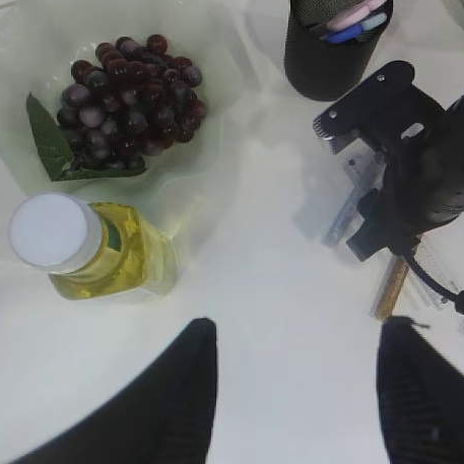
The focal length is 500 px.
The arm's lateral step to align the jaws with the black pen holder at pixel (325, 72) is 3 cm right.
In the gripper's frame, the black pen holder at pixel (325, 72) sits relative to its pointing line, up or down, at 4 cm up.
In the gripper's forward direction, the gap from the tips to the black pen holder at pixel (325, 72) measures 35 cm.
